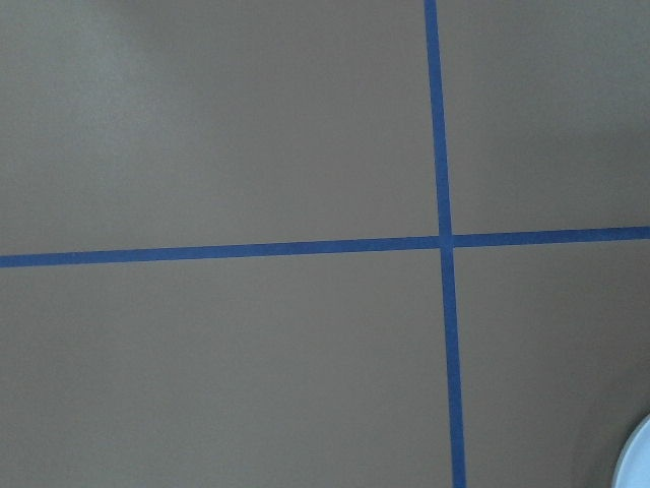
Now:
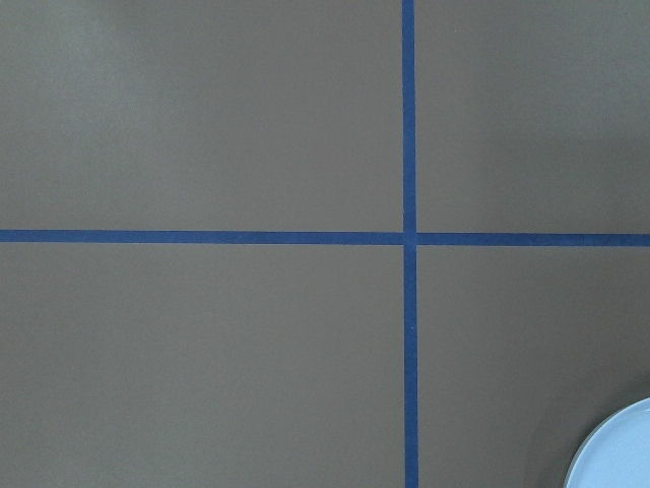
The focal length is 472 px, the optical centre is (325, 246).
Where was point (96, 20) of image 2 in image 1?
[124, 43]
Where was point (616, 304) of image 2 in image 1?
out of view
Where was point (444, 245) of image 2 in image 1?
[480, 246]
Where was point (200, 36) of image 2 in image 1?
[227, 52]
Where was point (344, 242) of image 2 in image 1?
[381, 248]
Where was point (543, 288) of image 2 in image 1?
[582, 284]
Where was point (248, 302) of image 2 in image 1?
[289, 312]
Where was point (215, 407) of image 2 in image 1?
[263, 417]
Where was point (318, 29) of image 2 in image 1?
[343, 40]
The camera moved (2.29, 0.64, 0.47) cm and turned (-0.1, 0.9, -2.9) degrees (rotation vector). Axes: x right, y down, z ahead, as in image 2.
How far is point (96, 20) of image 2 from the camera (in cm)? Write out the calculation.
Match in image 1: (124, 43)
Lens distortion: small
Without the rotation = (124, 43) rotated by (0.1, -0.9, 2.9) degrees = (126, 30)
Shift in x = 126 - 96 = 30 px
Pixels from centre = 126 - 325 = -199 px
Depth = (focal length × move right - pixels from centre × move ahead) / shift = (472 × 2.29 - (-199) × 0.47) / 30 = (1080.88 - (-93.53)) / 30 = 1174.41 / 30 = 39.1 cm
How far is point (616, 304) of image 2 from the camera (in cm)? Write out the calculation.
Match in image 1: out of view, so can't triangulate
Estimated depth ≈ 35.4 cm
